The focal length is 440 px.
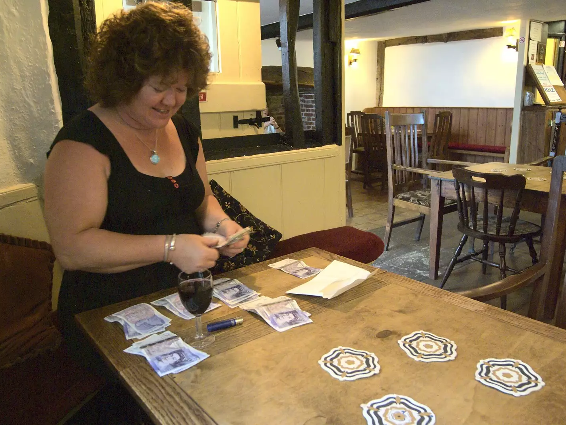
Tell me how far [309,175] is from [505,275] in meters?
1.44

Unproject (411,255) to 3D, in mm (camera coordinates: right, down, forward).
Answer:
(1074, 359, 3676)

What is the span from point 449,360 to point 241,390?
0.43 metres

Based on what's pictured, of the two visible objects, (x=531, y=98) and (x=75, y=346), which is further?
(x=531, y=98)

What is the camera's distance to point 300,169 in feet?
8.39

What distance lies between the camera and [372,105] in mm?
9212

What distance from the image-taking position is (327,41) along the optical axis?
103 inches

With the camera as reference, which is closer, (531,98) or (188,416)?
(188,416)

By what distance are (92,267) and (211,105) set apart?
1591 mm

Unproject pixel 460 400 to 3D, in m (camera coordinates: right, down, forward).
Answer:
(0.31, 0.33, 0.78)

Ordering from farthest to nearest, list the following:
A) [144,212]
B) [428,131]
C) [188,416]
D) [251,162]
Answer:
[428,131] > [251,162] > [144,212] > [188,416]

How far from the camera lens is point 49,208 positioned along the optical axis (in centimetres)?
116

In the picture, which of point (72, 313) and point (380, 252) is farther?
point (380, 252)

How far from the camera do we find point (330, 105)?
2700 mm

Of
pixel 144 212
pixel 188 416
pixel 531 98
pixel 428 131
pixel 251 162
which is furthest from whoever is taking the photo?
pixel 428 131

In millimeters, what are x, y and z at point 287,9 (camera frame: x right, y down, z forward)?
(25, -1143, 2473)

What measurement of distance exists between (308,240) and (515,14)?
5678 mm

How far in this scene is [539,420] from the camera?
0.74 metres

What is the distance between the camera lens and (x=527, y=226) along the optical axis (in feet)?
9.32

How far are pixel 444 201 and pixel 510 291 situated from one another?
2078mm

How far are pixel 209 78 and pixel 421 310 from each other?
106 centimetres

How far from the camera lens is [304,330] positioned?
1.03 m

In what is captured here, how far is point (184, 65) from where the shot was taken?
1.32m
